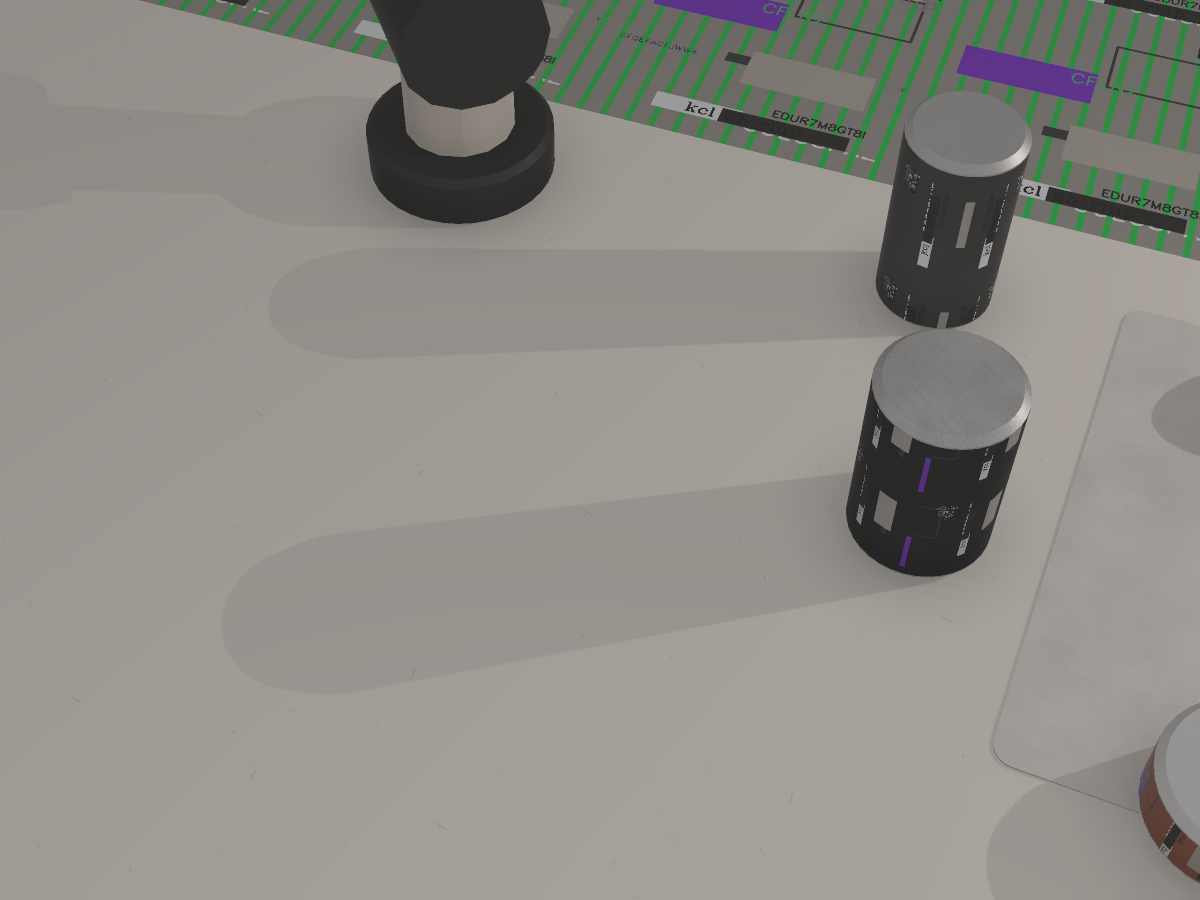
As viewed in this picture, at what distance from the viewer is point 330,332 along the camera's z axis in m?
0.96

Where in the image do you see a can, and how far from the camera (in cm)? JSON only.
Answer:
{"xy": [951, 208], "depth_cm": 88.6}

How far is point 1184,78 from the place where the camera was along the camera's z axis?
2121mm

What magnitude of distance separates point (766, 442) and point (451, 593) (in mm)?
190

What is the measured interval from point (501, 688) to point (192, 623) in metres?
0.16

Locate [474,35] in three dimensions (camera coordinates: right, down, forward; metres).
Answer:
(-0.067, -0.223, 0.917)

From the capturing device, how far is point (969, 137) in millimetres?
879

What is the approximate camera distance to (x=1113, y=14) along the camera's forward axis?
220.1 cm

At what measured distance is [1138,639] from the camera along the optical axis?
0.83 m

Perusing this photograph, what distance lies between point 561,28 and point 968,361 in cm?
148.1

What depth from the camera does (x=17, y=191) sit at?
102.7cm

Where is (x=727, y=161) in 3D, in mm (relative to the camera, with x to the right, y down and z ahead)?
(78, -178, 1049)

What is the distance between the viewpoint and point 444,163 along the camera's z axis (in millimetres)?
994

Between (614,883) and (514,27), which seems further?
(514,27)

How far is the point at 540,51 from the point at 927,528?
34.3cm

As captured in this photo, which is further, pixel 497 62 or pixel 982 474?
pixel 497 62

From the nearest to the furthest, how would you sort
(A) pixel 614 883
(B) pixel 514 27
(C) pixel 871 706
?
1. (A) pixel 614 883
2. (C) pixel 871 706
3. (B) pixel 514 27

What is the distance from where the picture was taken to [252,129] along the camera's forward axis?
1064 millimetres
